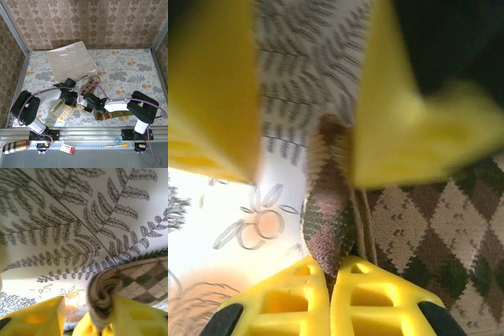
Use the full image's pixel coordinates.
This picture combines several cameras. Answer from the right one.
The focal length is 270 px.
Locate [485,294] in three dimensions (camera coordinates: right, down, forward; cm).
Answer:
(6.6, 5.5, 12.1)

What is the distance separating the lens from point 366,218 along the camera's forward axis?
0.105 m

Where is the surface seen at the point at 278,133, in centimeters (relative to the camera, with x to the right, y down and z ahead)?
(-2.4, -1.4, 11.2)

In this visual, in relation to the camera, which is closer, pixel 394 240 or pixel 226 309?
pixel 226 309

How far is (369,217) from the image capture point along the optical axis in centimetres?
10.7

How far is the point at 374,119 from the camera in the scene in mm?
61

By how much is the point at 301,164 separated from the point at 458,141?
0.076m

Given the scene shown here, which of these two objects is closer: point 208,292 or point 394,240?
point 208,292

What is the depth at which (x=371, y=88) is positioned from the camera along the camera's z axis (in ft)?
0.211

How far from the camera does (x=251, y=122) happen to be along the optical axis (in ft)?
0.266

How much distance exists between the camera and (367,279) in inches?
2.92

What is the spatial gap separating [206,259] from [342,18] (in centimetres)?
12.2

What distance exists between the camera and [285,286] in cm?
7.1

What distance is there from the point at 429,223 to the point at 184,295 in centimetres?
9.9

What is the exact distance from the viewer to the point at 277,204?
0.106 meters

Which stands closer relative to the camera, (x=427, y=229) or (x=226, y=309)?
(x=226, y=309)

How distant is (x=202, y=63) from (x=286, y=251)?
0.248 feet

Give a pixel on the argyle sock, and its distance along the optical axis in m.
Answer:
(325, 224), 0.088 m
